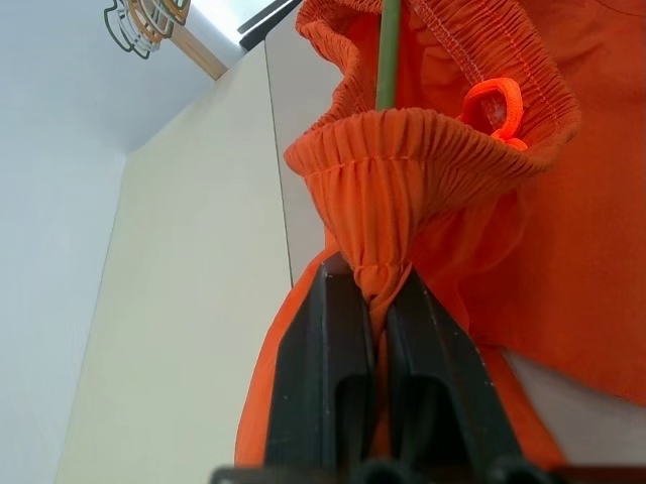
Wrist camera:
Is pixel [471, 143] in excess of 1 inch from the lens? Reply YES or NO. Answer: YES.
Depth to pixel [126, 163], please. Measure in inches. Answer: The scene depth at pixel [126, 163] is 33.1 inches.
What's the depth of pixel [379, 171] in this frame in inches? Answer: The estimated depth of pixel [379, 171] from the camera is 2.7 inches.
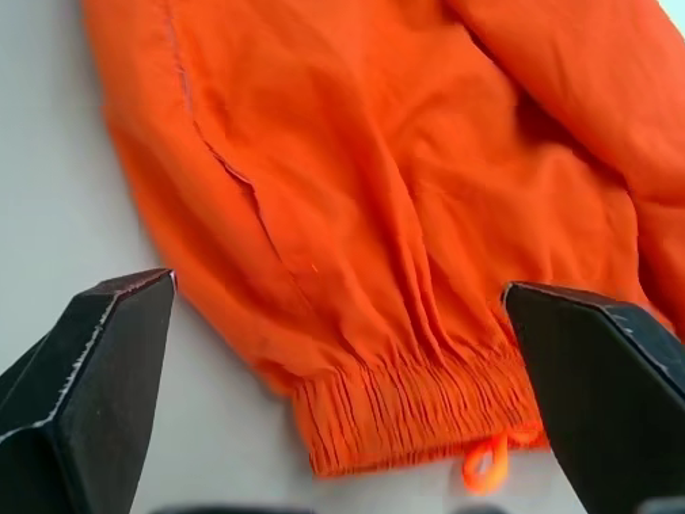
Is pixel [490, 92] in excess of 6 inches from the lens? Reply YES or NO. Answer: YES.
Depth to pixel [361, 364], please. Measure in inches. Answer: The scene depth at pixel [361, 364] is 6.6 inches.
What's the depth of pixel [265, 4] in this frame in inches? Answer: The estimated depth of pixel [265, 4] from the camera is 6.9 inches.
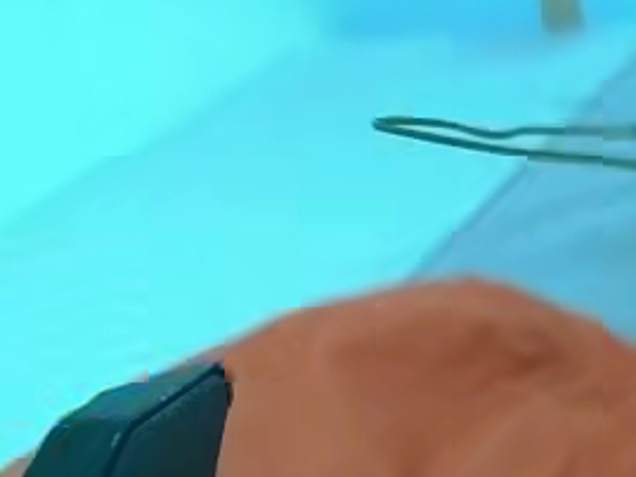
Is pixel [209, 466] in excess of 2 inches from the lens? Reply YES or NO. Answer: YES.
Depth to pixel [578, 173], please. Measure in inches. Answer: The scene depth at pixel [578, 173] is 24.0 inches.
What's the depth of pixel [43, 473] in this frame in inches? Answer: The estimated depth of pixel [43, 473] from the camera is 3.0 inches.
